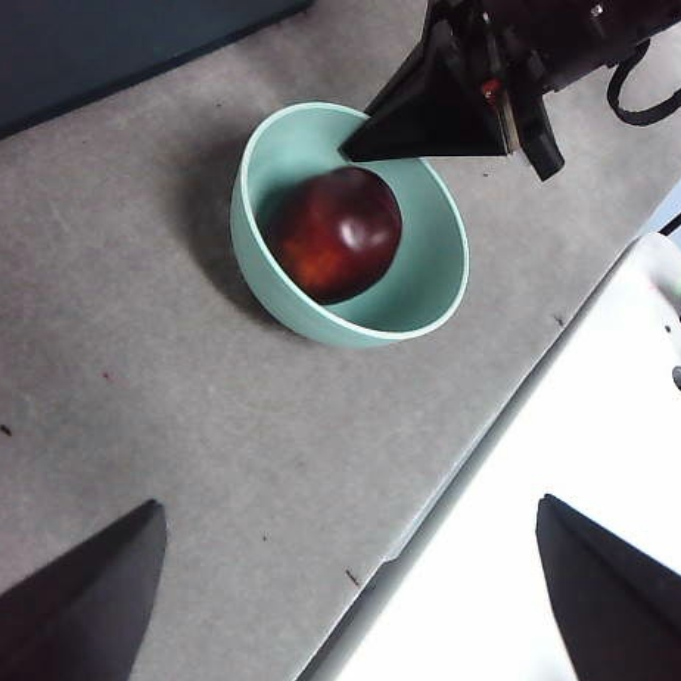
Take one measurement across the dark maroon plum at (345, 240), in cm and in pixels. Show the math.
True span ≈ 5.8 cm
Edges: (301, 182), (377, 282)
Apparent span = √((377 − 301)² + (282 − 182)²) = 126 px
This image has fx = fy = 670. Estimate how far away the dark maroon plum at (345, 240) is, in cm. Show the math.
Distance = focal length × true span ÷ apparent span = 670 × 5.8 ÷ 126 = 30.8 cm
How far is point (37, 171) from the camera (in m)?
0.298
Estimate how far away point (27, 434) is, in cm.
26.2
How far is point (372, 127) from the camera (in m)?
0.323
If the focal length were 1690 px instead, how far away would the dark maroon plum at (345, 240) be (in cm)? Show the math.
Distance = focal length × true span ÷ apparent span = 1690 × 5.8 ÷ 126 = 77.8 cm
